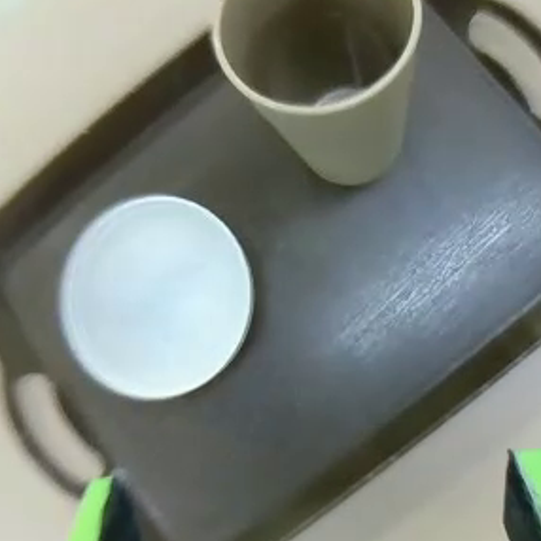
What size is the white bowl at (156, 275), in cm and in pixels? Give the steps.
Physical span ≈ 13.4 cm
Edges: (155, 195), (155, 398)
Span in pixels = 398 - 195 = 203 px
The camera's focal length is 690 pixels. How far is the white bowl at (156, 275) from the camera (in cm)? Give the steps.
Distance = focal length * physical span / span in pixels = 690 * 13.4 / 203 = 45.5 cm
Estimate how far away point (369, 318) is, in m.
0.422
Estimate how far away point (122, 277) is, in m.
0.440
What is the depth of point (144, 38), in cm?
48.8
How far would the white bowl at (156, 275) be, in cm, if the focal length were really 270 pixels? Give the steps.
Distance = focal length * physical span / span in pixels = 270 * 13.4 / 203 = 17.8 cm
